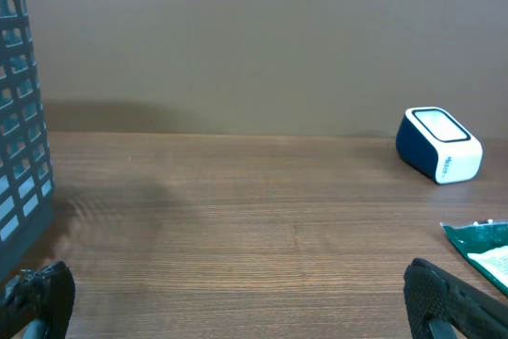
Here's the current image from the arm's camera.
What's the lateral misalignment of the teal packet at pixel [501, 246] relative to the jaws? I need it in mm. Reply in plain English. Laterally, the teal packet at pixel [501, 246] lies away from the gripper tips by 302 mm to the right.
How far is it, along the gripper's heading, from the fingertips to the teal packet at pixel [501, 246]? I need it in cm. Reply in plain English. The approach-axis offset between the TCP and the teal packet at pixel [501, 246] is 21 cm.
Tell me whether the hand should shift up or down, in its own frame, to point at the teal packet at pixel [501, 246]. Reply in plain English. In the gripper's own frame, pointing straight at the teal packet at pixel [501, 246] requires the gripper to move down.
